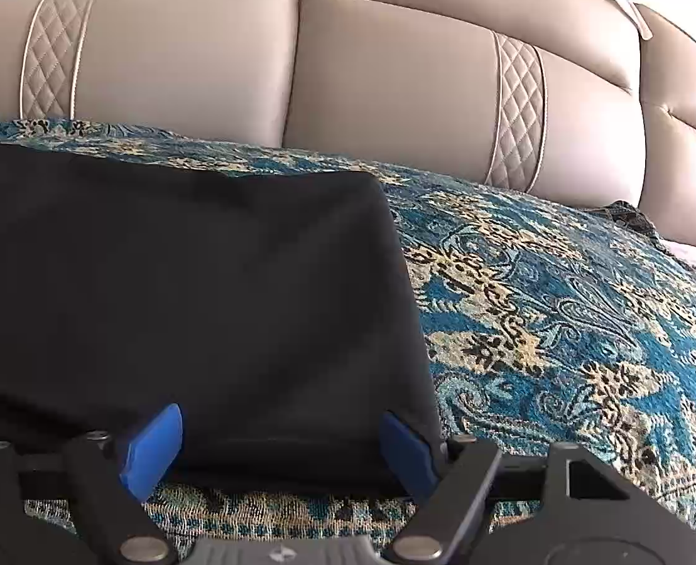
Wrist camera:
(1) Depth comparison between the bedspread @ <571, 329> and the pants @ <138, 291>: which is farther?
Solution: The bedspread is deeper.
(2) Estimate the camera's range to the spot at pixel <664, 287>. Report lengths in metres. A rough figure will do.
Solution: It's 0.37 metres away.
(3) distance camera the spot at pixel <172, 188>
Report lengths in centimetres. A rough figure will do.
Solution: I'd estimate 28 centimetres.
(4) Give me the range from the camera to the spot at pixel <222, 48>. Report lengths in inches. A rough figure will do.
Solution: Roughly 21 inches from the viewpoint.
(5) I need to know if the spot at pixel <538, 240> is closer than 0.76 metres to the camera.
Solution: Yes
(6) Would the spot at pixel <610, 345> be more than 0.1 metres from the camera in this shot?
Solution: Yes
